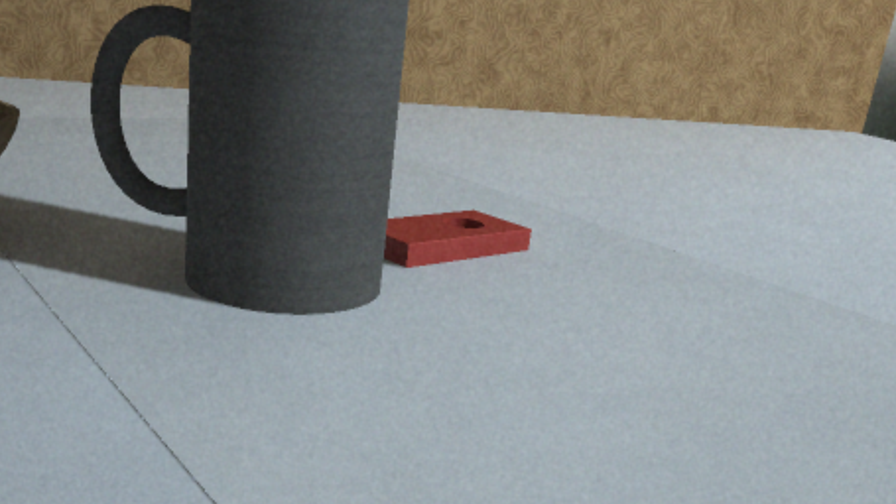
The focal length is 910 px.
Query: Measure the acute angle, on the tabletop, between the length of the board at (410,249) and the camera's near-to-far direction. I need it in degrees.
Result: 45 degrees
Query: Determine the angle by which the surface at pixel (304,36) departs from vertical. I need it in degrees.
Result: 0 degrees
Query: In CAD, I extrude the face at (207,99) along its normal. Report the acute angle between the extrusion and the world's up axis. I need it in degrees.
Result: 90 degrees
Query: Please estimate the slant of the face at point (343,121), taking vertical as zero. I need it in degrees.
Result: 0 degrees
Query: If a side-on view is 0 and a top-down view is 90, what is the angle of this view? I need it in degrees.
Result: 15 degrees
